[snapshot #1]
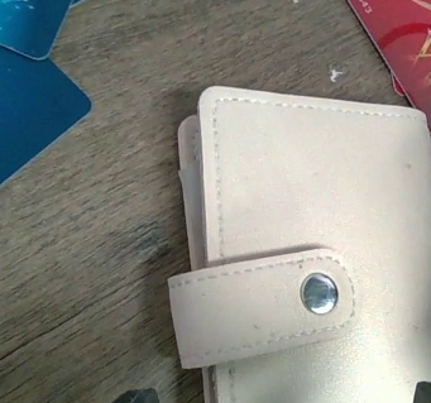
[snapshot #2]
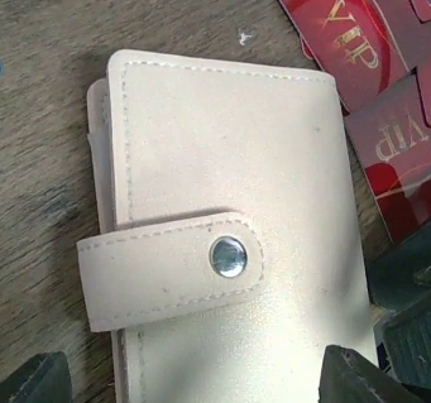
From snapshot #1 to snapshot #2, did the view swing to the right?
yes
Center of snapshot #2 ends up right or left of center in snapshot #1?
right
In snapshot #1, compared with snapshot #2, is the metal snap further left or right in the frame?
right
